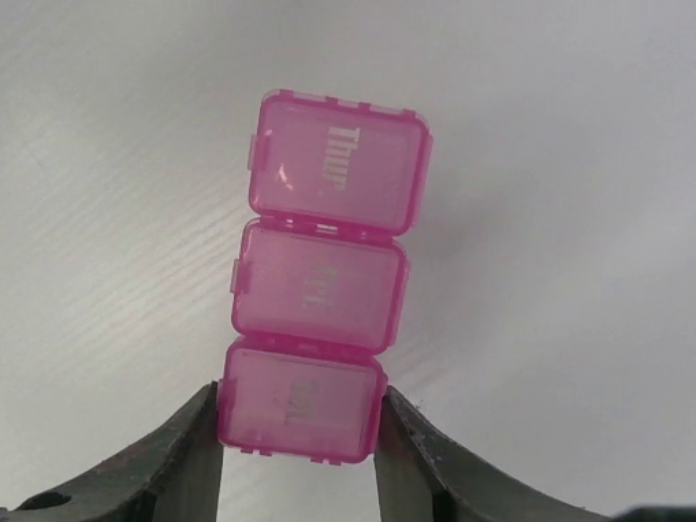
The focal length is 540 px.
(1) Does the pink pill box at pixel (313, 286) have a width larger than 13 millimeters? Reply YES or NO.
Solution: YES
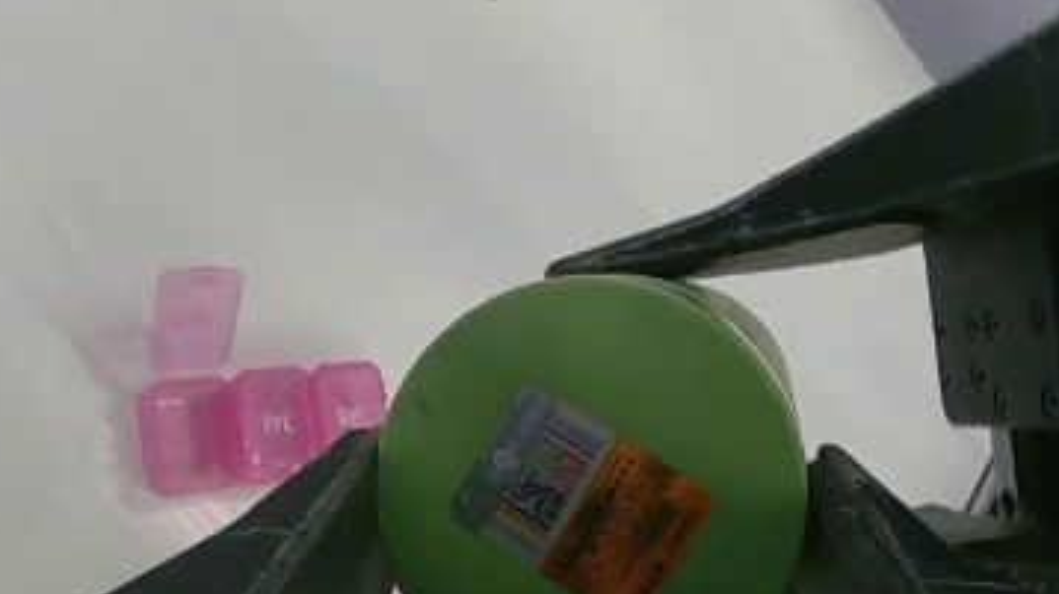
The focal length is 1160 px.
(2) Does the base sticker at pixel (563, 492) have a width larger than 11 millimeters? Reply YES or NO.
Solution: YES
